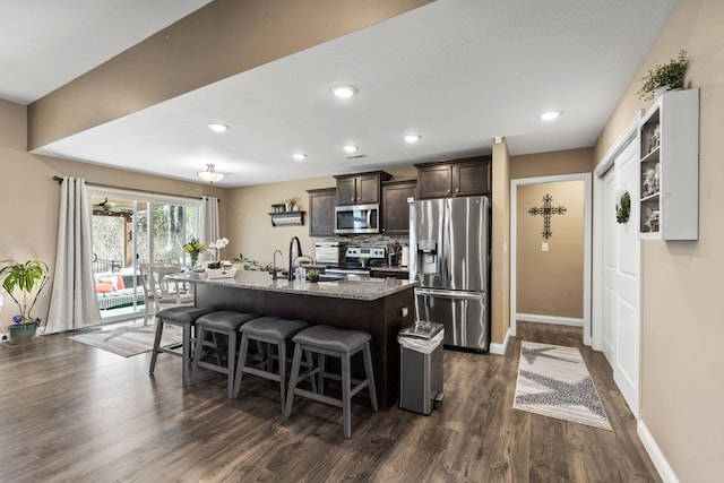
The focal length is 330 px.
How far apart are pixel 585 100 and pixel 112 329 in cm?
637

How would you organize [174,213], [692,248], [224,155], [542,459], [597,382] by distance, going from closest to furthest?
[692,248], [542,459], [597,382], [224,155], [174,213]

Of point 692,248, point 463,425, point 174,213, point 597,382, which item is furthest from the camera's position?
point 174,213

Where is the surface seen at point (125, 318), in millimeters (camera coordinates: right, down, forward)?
(-3899, 1266, 5434)

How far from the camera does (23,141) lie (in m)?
4.29

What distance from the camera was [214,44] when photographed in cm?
246

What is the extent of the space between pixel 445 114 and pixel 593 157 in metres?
2.21

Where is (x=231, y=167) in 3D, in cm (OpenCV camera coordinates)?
(-210, -118, 530)

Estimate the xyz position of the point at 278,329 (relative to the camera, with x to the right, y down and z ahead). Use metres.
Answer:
(-0.64, 0.68, 2.53)

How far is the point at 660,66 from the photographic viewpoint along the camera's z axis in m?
1.87

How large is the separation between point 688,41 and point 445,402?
2.67m

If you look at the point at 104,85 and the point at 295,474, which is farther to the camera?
the point at 104,85

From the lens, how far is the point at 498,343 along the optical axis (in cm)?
388

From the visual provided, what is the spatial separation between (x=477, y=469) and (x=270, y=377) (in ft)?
5.03

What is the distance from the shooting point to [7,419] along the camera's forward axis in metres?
2.38

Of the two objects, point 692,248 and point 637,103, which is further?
point 637,103

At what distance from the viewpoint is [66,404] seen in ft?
8.54

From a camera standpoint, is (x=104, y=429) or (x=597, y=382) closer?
(x=104, y=429)

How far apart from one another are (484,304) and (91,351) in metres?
4.63

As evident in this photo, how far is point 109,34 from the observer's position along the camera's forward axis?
2.78 meters

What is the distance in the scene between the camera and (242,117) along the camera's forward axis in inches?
124

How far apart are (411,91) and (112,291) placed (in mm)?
5680

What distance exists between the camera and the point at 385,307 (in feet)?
8.54
